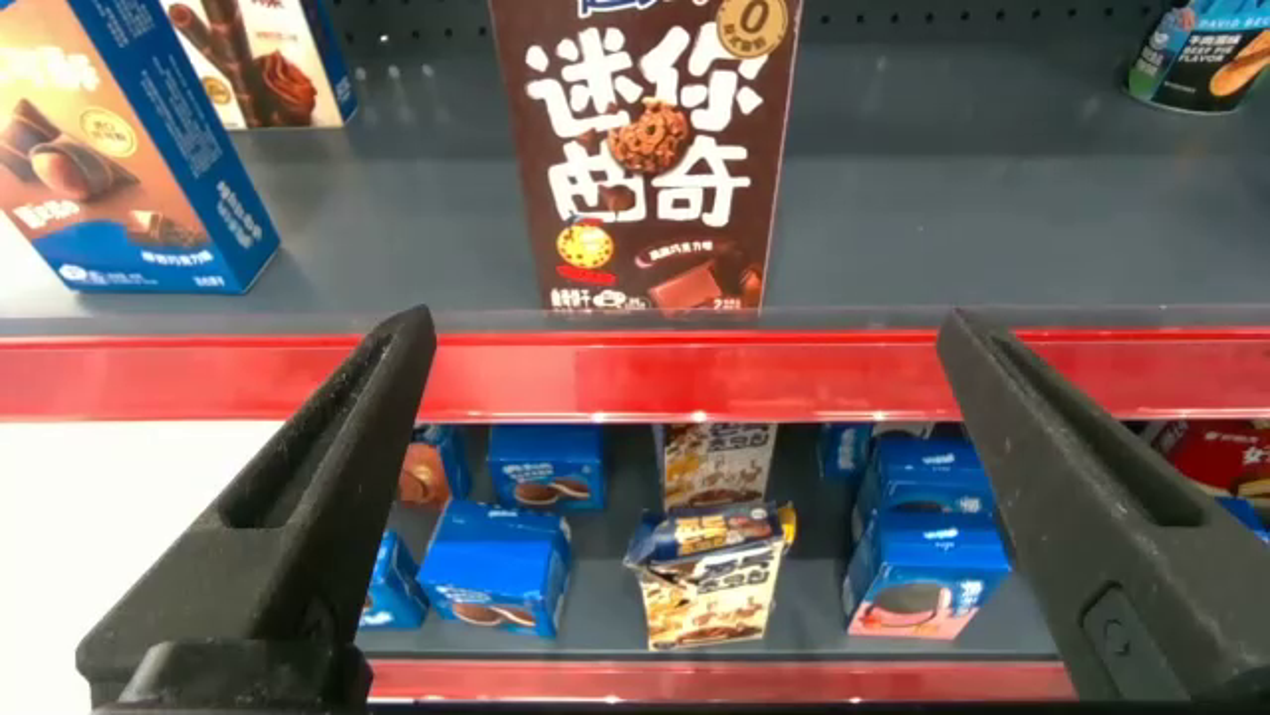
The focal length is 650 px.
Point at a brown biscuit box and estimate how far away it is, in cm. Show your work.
Pixel: (645, 78)
Endpoints: (520, 157), (780, 157)
Apparent size = 780 - 520 = 260 px
Actual size ~ 8.9 cm
Distance = focal length * actual size / apparent size = 650 * 8.9 / 260 = 22.2 cm
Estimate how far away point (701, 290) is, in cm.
26.2
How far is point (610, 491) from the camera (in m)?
0.69
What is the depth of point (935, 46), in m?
0.45
